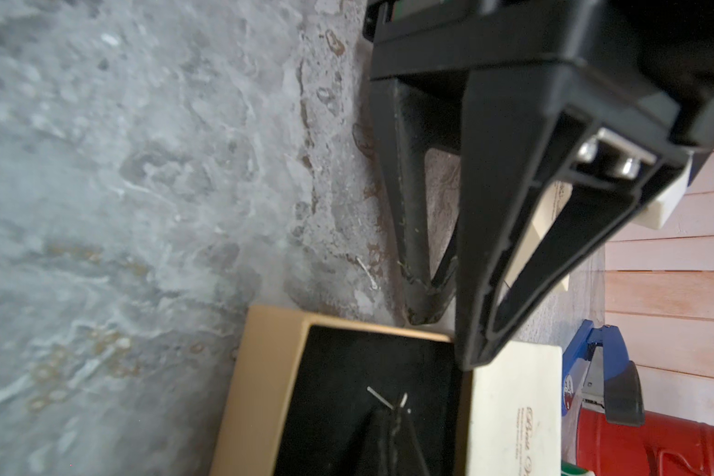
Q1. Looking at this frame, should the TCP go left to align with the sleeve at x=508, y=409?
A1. no

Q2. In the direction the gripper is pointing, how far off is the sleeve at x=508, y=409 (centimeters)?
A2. about 2 cm

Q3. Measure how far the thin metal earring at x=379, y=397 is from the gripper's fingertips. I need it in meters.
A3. about 0.01 m

